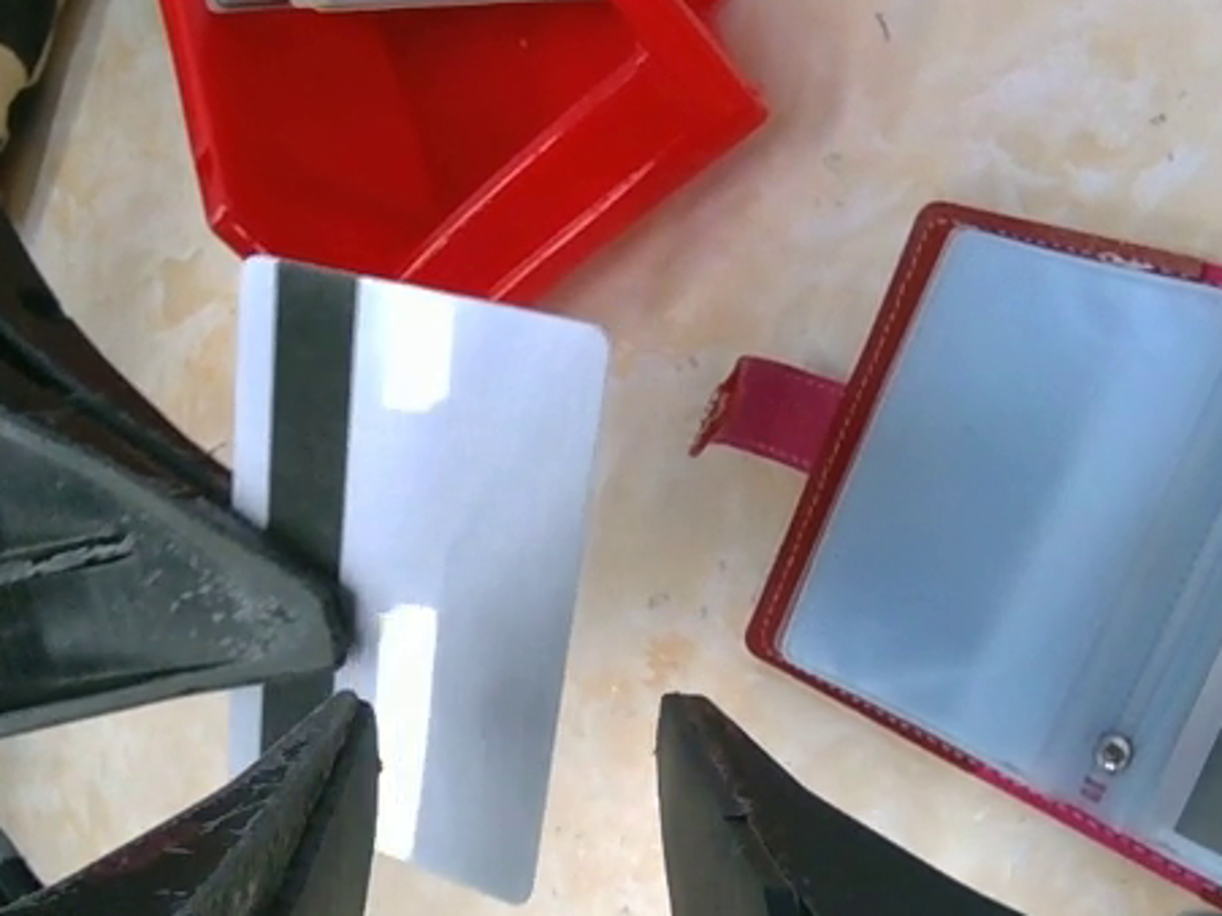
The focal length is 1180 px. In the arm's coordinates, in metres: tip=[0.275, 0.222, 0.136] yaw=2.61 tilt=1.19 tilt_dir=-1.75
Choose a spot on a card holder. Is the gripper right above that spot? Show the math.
Card holder: pixel (1147, 584)
Where the gripper would land: (569, 717)
Error right in the picture ≈ 0.049 m
Error up in the picture ≈ 0.025 m
Picture right, in the arm's axes = (cos(yaw), sin(yaw)) = (cos(2.61), sin(2.61)) = (-0.862, 0.507)
Picture up, in the arm's axes = (-sin(yaw), cos(yaw)) = (-0.507, -0.862)
Move = error right × picture right + error up × picture up = 0.049 × (-0.862, 0.507) + 0.025 × (-0.507, -0.862) = (-0.055, 0.003) m
Goal = tip + move = (0.275, 0.222) + (-0.055, 0.003) = (0.220, 0.225) m
Length of the move = √((-0.055)² + 0.003²) = 0.055 m
Lined up (within 0.02 m)? 0.055 ≥ 0.02, so no
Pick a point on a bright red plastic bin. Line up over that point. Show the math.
Bright red plastic bin: pixel (437, 150)
Where the gripper would land: (569, 717)
Error right in the picture ≈ -0.134 m
Error up in the picture ≈ 0.176 m
Picture right, in the arm's axes = (cos(yaw), sin(yaw)) = (cos(2.61), sin(2.61)) = (-0.862, 0.507)
Picture up, in the arm's axes = (-sin(yaw), cos(yaw)) = (-0.507, -0.862)
Move = error right × picture right + error up × picture up = -0.134 × (-0.862, 0.507) + 0.176 × (-0.507, -0.862) = (0.026, -0.220) m
Goal = tip + move = (0.275, 0.222) + (0.026, -0.220) = (0.301, 0.002) m
Length of the move = √(0.026² + (-0.220)²) = 0.222 m
Lined up to begin with (within 0.02 m)? 0.222 ≥ 0.02, so no
